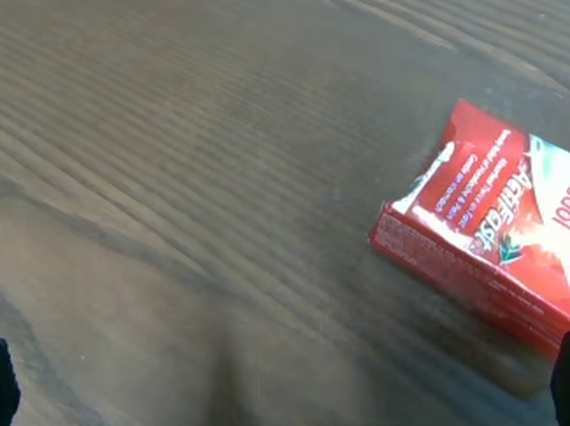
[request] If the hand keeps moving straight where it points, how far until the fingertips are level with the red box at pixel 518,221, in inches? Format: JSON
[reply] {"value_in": 4.0}
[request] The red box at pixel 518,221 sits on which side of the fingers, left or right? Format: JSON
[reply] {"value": "right"}
